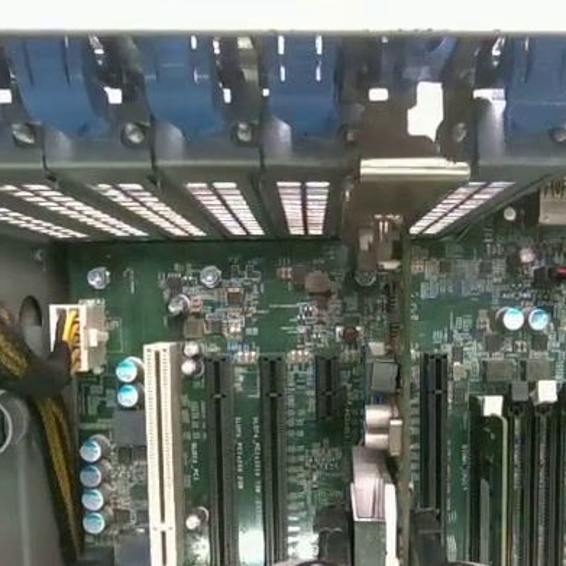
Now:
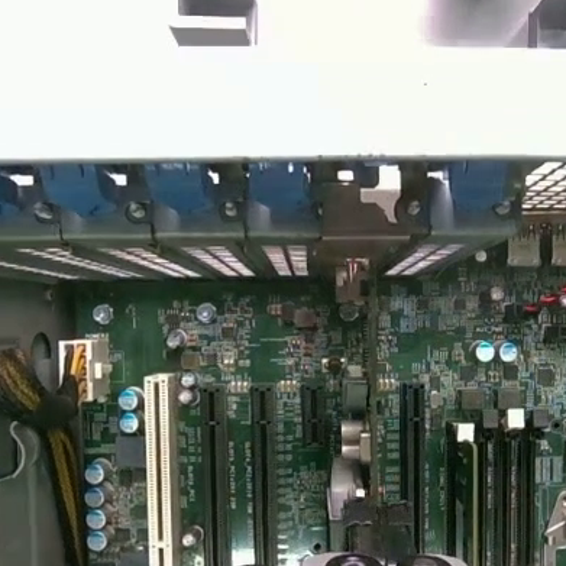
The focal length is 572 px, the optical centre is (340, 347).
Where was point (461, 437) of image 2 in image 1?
[487, 412]
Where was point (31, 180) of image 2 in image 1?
[8, 96]
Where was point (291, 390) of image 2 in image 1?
[303, 360]
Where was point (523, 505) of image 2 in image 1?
[552, 485]
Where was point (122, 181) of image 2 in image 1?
[116, 98]
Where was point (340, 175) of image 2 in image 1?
[373, 95]
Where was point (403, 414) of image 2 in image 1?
[423, 387]
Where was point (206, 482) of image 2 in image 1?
[211, 460]
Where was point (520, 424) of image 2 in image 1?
[551, 398]
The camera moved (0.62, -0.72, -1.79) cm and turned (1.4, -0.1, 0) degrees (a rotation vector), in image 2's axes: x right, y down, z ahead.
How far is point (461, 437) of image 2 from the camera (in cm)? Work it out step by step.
In image 1: (487, 412)
Lens distortion: small
Corrected for the turn = (487, 412) rotated by (-1.4, 0.1, 0) degrees = (489, 426)
Parallax in x = 489 − 461 = 28 px
Pixels from centre = 489 − 340 = 149 px
Depth = (focal length × move right − pixels from centre × move ahead) / parallax = (572 × 0.62 − 149 × (-1.79)) / 28 = (354.64 − (-266.71)) / 28 = 621.35 / 28 = 22.2 cm
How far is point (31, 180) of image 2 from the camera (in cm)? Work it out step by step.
In image 1: (8, 96)
Lens distortion: small
Corrected for the turn = (8, 96) rotated by (-1.4, 0.1, 0) degrees = (13, 113)
Parallax in y = 113 − 180 = -67 px
Pixels from centre = 113 − 347 = -234 px
Depth = (focal length × move down − pixels from centre × move ahead) / parallax = (572 × (-0.72) − (-234) × (-1.79)) / (-67) = (-411.84 − 418.86) / (-67) = -830.7 / (-67) = 12.4 cm
